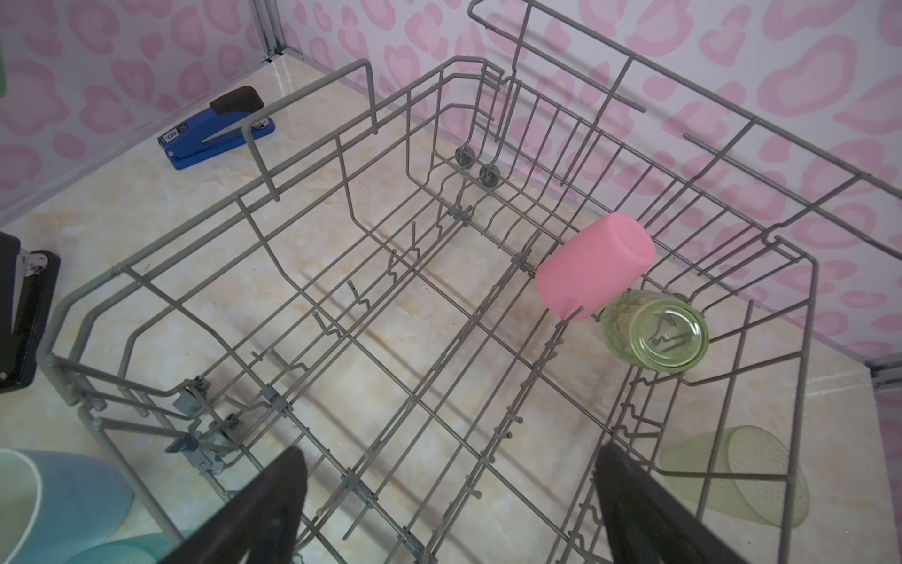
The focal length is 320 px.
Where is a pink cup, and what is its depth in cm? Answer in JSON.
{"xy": [590, 271], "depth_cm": 31.7}
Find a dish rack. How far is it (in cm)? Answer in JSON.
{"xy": [505, 196], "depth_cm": 50.3}
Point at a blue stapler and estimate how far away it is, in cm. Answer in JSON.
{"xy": [189, 144], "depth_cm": 44.5}
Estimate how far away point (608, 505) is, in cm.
8.6
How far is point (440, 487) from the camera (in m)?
0.325
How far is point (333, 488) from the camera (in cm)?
31.3
